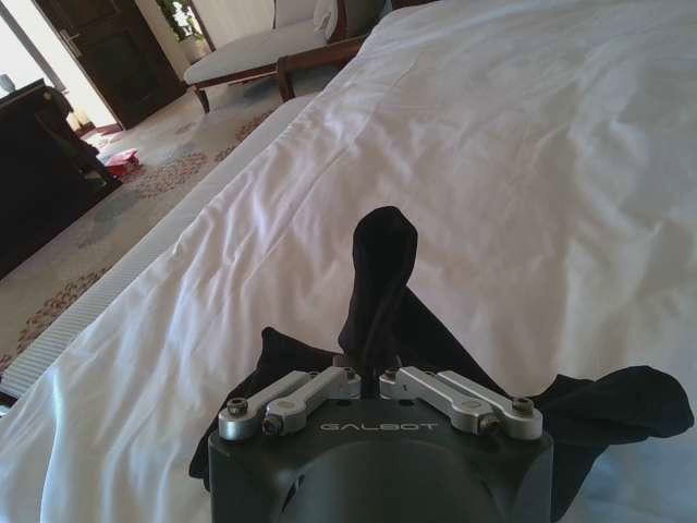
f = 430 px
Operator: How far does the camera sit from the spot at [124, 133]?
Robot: 4.36 m
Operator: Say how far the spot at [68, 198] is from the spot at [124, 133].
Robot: 1.61 m
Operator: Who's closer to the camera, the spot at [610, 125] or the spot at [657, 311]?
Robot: the spot at [657, 311]
